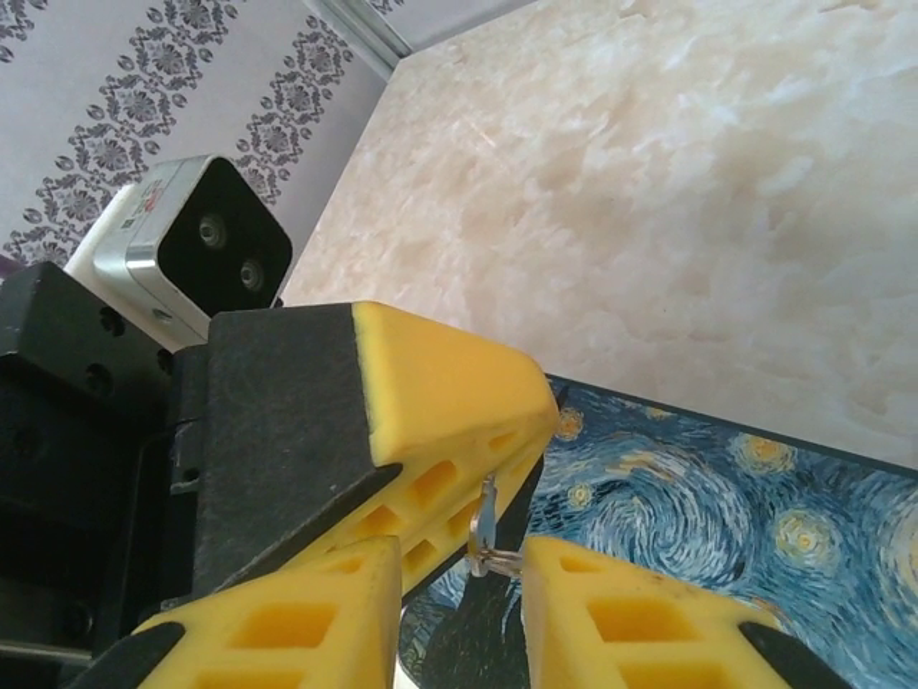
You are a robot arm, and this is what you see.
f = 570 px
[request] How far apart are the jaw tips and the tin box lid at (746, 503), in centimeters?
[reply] 10.4 centimeters
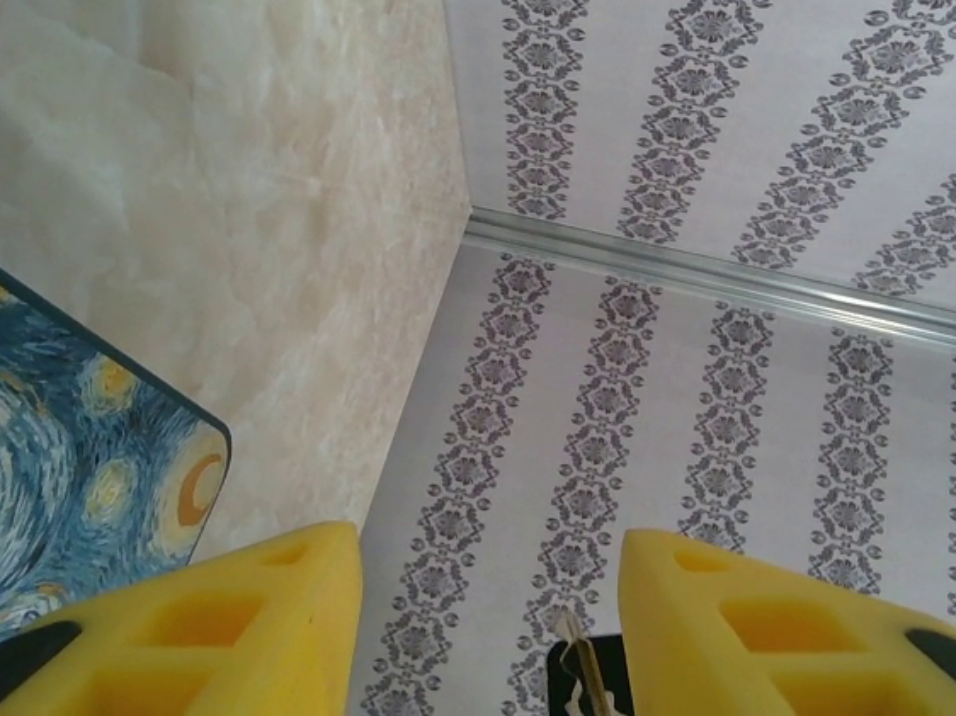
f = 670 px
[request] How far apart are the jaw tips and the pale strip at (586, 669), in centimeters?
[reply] 11.9 centimeters
